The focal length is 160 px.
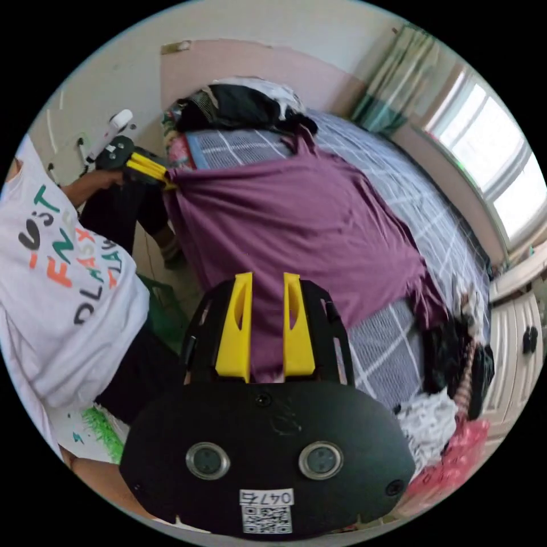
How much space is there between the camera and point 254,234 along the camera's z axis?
32.2 cm

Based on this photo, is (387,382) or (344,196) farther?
(344,196)

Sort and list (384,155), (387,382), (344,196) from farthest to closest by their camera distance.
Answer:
(384,155) > (344,196) > (387,382)

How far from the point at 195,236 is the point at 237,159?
31.0 centimetres

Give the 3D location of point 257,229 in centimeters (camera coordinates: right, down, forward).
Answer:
(-3.1, -10.1, 32.9)

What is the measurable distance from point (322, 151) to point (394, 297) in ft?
2.051

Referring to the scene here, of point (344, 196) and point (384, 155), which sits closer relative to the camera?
point (344, 196)

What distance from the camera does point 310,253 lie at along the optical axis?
0.337 meters

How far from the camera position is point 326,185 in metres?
0.451

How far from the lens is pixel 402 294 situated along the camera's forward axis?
1.149ft

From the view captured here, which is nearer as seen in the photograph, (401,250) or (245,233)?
(245,233)

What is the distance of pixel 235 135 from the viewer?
475 millimetres

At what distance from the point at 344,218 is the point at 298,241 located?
0.603 ft

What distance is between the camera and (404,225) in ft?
1.507

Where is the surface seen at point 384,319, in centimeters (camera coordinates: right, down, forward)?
(27.2, 10.2, 32.6)

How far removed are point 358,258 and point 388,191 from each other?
516 mm

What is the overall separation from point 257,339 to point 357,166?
806mm

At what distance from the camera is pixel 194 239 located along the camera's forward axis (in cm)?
30.4

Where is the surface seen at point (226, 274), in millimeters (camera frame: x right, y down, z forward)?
(-86, -6, 292)

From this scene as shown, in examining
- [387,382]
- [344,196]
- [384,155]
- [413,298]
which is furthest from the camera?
[384,155]

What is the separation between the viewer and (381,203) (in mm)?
491

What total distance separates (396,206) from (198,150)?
2.664ft

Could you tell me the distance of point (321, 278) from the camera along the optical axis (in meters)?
0.322
